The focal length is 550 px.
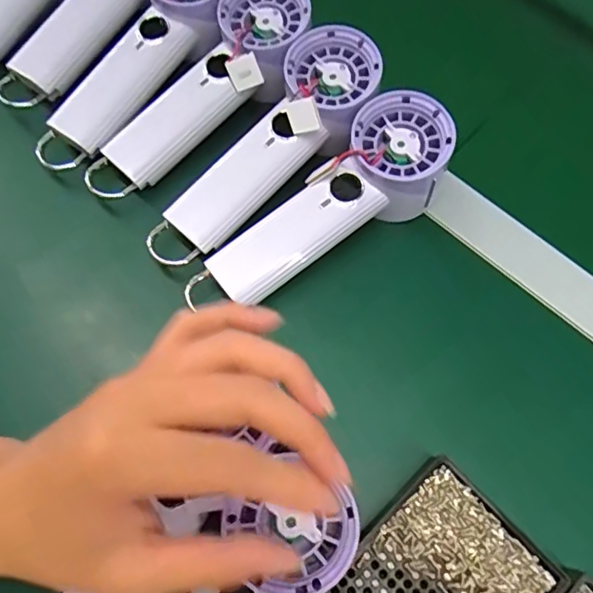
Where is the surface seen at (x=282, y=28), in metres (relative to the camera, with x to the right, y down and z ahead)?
(-0.009, -0.181, 0.374)

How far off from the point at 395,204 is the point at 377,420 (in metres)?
0.14

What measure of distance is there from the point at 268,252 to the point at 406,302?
10.1 cm

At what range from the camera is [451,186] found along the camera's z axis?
36.8 cm

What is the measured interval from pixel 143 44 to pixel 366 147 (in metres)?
0.17

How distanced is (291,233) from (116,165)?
0.13 metres

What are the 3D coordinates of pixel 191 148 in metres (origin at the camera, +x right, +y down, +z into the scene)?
(-0.073, -0.103, 0.382)

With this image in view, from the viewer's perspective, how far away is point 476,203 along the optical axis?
36.5 centimetres

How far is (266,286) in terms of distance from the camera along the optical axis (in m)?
0.34

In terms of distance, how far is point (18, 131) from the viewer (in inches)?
17.30

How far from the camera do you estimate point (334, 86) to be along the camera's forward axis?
360 millimetres

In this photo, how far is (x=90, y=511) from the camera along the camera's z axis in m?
0.19

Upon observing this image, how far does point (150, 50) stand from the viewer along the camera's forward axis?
0.38m

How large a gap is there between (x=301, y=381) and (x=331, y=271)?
0.15 metres

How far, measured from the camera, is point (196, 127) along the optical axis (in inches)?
14.61

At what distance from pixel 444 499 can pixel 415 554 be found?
1.28 inches

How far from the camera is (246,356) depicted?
21.8 centimetres

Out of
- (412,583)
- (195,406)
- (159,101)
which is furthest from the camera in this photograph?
(159,101)

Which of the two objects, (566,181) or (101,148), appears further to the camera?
(566,181)

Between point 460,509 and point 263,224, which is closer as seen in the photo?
point 460,509

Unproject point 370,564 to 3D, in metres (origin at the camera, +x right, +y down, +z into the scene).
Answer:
(0.039, 0.143, 0.292)

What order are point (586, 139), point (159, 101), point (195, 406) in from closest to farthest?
point (195, 406)
point (159, 101)
point (586, 139)

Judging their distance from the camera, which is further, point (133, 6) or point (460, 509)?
point (133, 6)
